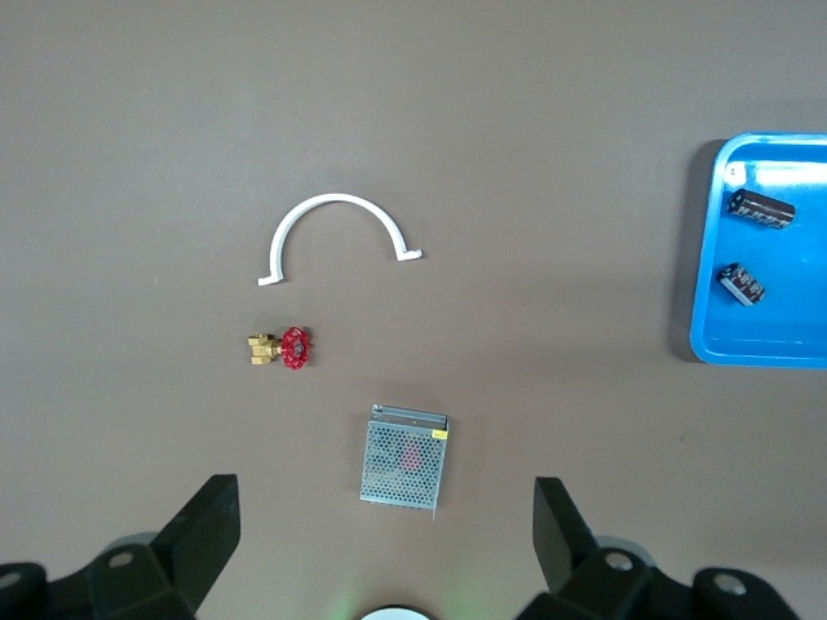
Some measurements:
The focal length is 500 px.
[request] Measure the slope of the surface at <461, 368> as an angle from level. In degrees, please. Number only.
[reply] 0
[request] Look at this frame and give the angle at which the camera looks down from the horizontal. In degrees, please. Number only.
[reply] 79
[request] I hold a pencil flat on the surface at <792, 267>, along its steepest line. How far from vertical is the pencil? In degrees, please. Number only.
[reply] 90
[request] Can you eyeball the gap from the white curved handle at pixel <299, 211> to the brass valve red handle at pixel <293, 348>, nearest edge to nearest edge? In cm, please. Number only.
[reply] 5.7
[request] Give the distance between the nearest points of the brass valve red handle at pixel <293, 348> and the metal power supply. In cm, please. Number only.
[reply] 10.2
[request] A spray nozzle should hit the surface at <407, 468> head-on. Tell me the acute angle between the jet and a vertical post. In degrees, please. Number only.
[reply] 1
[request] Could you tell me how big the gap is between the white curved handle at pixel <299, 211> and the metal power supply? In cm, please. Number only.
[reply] 18.4
